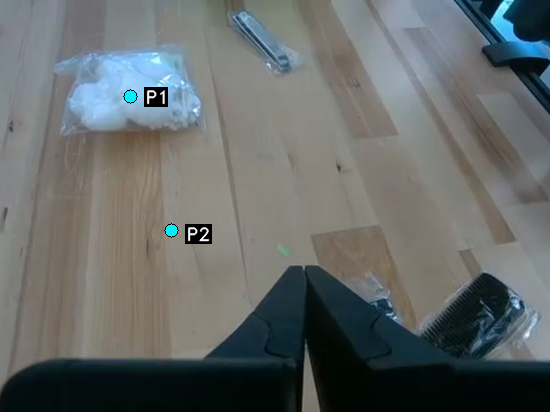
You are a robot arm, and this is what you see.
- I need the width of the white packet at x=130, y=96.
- 0.085 m
